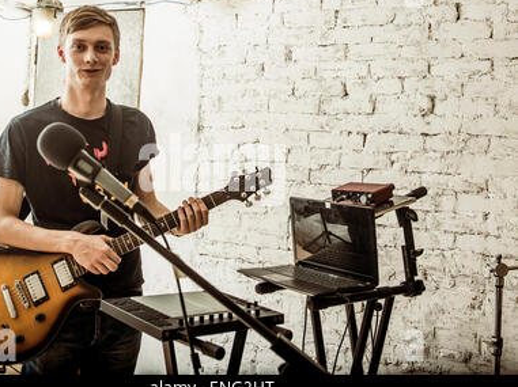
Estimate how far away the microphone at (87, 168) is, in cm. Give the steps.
Opposite edges: (37, 148), (153, 216)
Physical size parallel to the image plane ≈ 25.7 cm
Apparent size = √((153 − 37)² + (216 − 148)²) = 134 px
Focal length ≈ 620 px
Distance from the camera = focal length × physical size ÷ apparent size = 620 × 25.7 ÷ 134 = 118.9 cm
